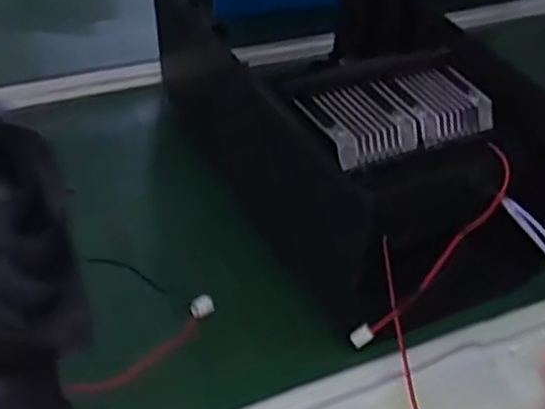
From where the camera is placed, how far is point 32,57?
1.33 meters

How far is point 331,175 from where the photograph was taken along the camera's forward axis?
51.0 centimetres

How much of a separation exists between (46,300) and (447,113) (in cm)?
32.8

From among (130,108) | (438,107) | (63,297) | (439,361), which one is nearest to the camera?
(63,297)

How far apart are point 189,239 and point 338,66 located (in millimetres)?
185

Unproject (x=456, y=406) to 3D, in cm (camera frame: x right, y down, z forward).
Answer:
(12.3, 13.5, 49.3)

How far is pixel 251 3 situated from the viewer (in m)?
0.90

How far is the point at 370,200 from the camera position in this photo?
0.52 meters

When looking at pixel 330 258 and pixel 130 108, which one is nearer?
pixel 330 258

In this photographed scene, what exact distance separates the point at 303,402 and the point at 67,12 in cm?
100.4

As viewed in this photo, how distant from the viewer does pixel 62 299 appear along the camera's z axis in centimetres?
37.8

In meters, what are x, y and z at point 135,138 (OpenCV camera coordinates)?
(-0.123, -0.059, 0.702)

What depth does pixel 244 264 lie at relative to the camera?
2.065 feet

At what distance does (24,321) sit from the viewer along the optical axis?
362mm

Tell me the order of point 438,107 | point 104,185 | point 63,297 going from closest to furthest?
point 63,297 → point 438,107 → point 104,185

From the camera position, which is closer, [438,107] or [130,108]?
[438,107]

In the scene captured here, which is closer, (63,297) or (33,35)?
(63,297)

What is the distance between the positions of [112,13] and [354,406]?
1.01m

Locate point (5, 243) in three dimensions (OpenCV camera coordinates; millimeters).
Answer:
(-122, 18, 360)

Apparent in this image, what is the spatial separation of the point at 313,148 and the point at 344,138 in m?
0.03

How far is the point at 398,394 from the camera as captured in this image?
465 millimetres

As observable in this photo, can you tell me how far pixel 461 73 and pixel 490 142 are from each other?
6.6 cm

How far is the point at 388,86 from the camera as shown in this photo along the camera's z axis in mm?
575
